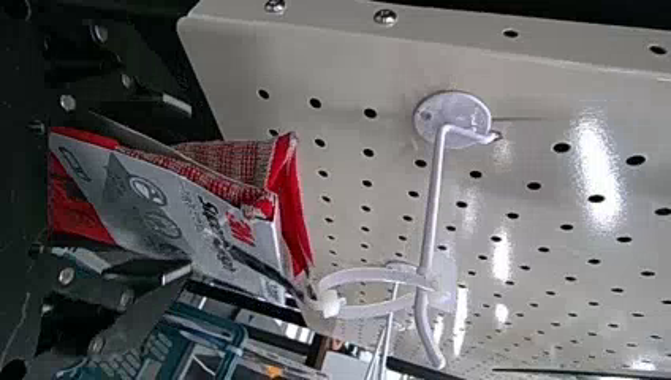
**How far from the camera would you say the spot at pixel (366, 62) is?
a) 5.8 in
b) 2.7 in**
a

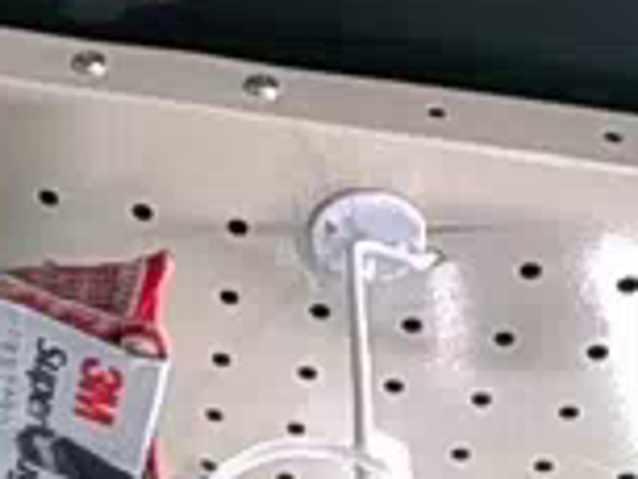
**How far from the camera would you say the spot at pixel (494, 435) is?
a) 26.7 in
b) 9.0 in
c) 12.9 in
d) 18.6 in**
c

